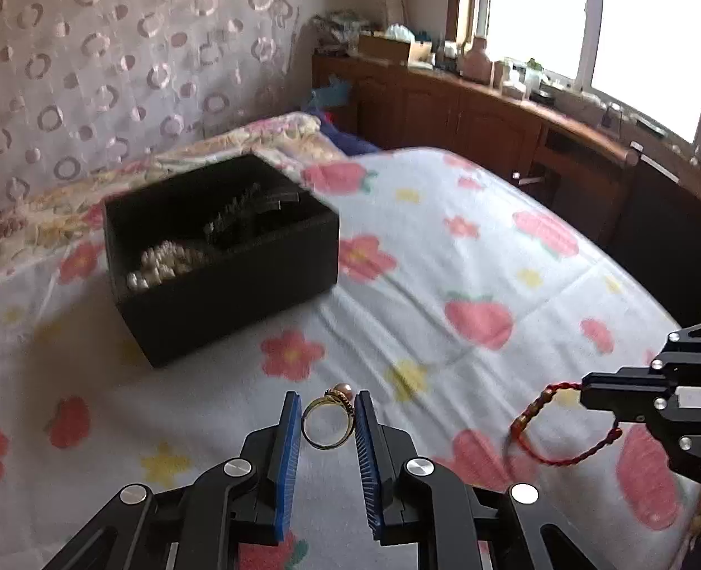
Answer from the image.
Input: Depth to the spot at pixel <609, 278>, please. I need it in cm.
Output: The camera is 26.6 cm from the spot at pixel <609, 278>.
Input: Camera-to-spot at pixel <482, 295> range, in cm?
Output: Looks like 23.2 cm.
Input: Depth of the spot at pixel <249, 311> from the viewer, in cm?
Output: I'd say 18.9 cm.
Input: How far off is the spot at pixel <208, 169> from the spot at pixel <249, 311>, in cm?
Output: Estimated: 13.1 cm.
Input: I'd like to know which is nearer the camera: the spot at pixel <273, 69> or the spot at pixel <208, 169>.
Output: The spot at pixel <208, 169> is closest.
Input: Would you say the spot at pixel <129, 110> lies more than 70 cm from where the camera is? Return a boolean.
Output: True
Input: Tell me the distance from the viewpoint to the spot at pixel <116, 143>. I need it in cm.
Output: It's 145.9 cm away.
